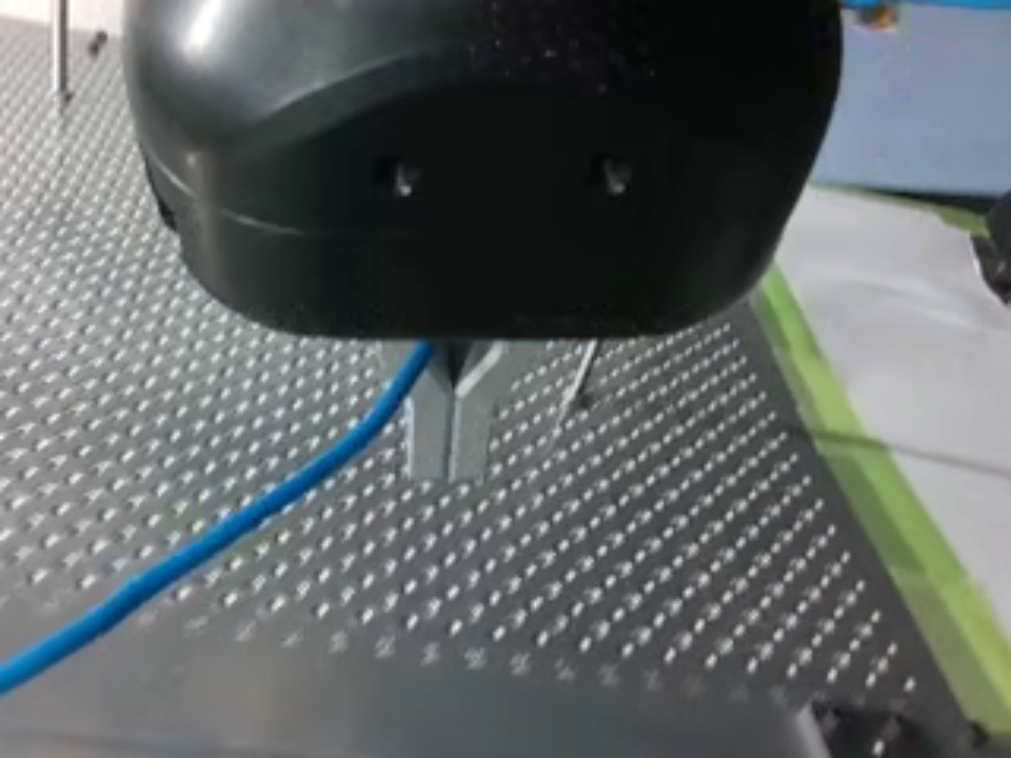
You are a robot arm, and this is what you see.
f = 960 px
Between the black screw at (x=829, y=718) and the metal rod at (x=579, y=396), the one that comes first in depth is the black screw.
